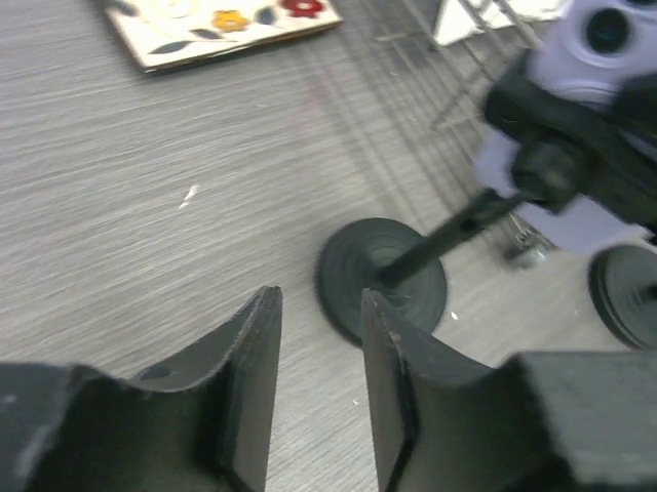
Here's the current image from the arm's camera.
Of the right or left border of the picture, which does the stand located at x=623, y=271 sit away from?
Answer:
Left
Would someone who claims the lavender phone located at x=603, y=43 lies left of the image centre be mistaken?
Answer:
Yes
